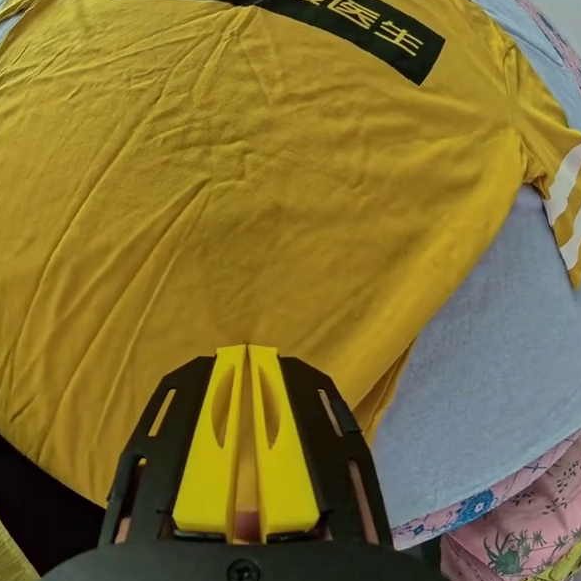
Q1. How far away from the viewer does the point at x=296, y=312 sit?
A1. 19.3 cm.

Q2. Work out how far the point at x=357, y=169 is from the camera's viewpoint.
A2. 20.1 cm.

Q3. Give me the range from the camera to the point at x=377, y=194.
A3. 20.2 cm.

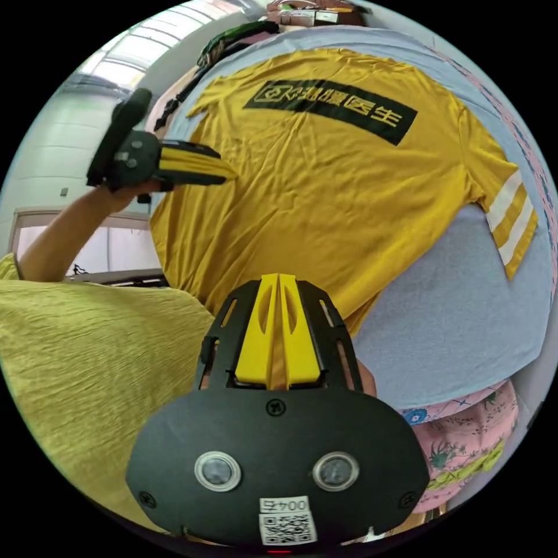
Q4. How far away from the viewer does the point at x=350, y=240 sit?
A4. 19.5 cm.

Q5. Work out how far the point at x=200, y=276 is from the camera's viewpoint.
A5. 30.4 cm.

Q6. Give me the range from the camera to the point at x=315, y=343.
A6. 7.0 cm.

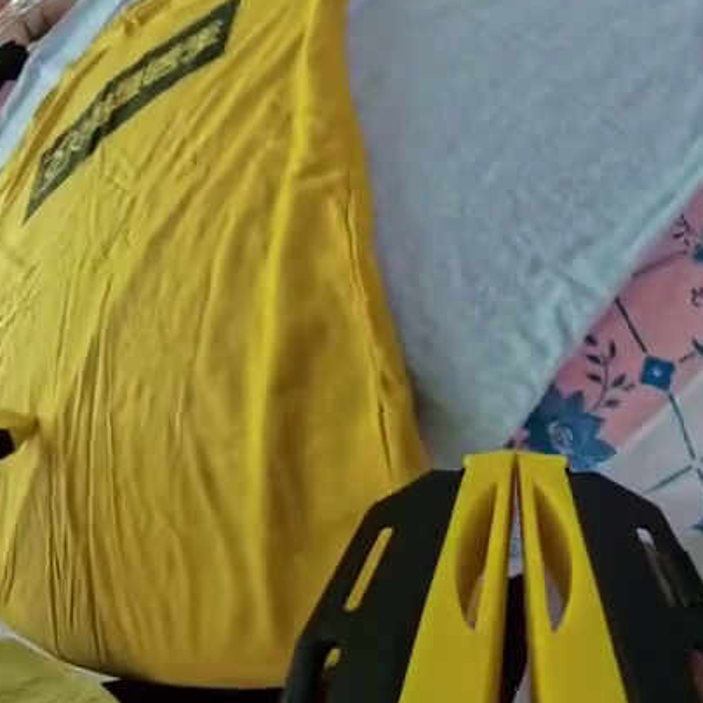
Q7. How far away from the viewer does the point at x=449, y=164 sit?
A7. 26.0 cm.

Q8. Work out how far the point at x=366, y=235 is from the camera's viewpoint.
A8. 26.5 cm.

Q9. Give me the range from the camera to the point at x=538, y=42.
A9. 26.2 cm.

